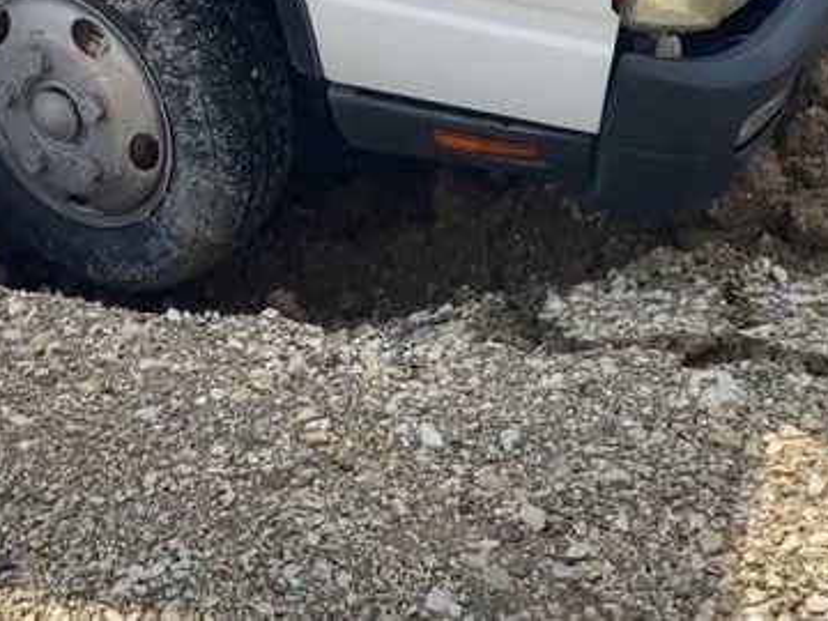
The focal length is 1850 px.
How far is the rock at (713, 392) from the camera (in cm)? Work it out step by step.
Opposite edges: (687, 391), (747, 391)
Actual size ≈ 12.1 cm
Apparent size = 747 - 687 = 60 px
Distance from the camera = focal length * actual size / apparent size = 1850 * 12.1 / 60 = 373.1 cm
